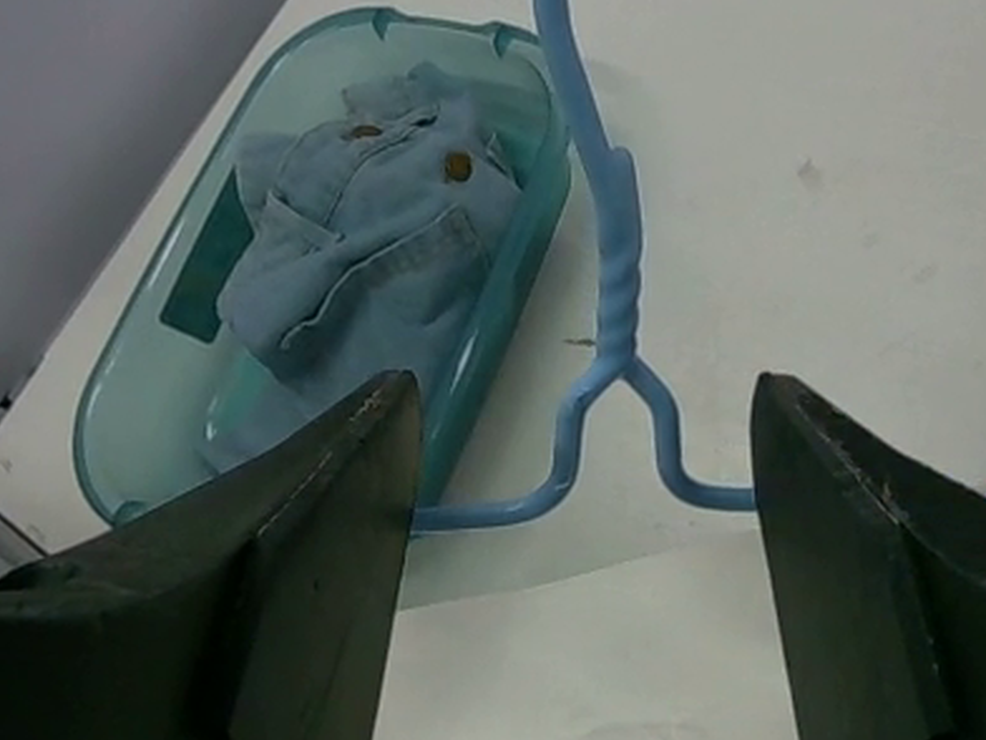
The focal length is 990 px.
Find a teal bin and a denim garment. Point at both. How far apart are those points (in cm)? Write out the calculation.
Teal bin: at (174, 381), depth ≈ 65.2 cm
Denim garment: at (381, 212), depth ≈ 55.3 cm
Difference in the image plane ≈ 19.1 cm
Depth difference = 65.2 − 55.3 = 9.9 cm
Straight-line distance = √(difference in the image plane² + depth difference²) = √(19.1² + 9.9²) = 21.5 cm
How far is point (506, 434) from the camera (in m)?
0.599
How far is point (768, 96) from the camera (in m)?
0.639
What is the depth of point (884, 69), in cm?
62.0
